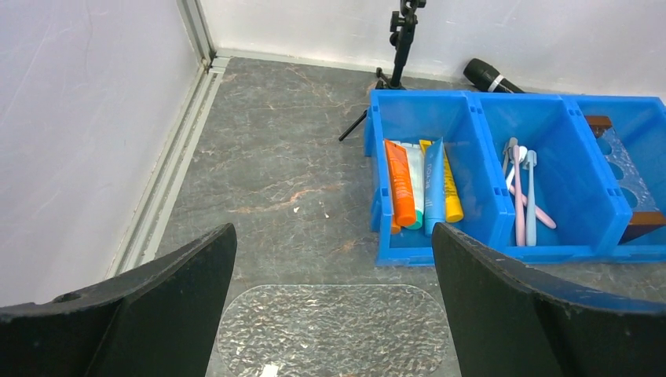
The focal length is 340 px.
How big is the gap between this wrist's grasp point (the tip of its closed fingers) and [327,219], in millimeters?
365

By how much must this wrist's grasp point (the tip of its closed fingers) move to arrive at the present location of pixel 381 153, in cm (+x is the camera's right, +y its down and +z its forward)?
(5.8, -6.5, 29.3)

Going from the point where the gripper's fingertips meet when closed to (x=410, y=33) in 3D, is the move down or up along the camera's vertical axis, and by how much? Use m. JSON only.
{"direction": "up", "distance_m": 0.235}

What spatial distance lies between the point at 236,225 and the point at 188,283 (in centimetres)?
41.4

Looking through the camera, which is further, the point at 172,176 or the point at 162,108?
the point at 162,108

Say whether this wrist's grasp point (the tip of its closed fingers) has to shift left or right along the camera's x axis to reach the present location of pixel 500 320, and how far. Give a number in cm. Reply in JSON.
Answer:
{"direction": "right", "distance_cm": 4.4}

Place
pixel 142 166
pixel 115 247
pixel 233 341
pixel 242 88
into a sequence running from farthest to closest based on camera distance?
pixel 242 88 → pixel 142 166 → pixel 115 247 → pixel 233 341

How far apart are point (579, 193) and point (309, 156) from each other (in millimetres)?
404

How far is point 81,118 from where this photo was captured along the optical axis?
1.355 feet

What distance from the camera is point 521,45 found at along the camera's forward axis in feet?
2.064

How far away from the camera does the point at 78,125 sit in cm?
41.1

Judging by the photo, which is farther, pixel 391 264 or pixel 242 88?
pixel 242 88

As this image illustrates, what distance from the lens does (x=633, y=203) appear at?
476 millimetres

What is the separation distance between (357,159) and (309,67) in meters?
0.234

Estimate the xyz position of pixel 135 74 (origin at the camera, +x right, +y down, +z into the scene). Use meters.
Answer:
(-0.304, -0.173, 0.504)

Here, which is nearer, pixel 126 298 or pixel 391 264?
pixel 126 298

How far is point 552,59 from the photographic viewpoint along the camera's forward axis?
25.39 inches

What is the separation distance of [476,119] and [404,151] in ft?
0.392

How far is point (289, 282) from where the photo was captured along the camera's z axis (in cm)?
46.3

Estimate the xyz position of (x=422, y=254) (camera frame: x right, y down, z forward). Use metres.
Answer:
(0.109, 0.084, 0.437)

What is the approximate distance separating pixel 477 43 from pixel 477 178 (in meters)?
0.322

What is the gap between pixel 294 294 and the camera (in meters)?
0.455

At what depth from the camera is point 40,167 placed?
36.6cm

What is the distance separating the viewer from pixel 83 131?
0.419 metres

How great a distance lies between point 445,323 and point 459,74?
1.595 feet

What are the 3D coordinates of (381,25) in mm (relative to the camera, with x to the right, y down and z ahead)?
(79, -304, 626)

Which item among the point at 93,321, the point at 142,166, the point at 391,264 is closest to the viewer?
the point at 93,321
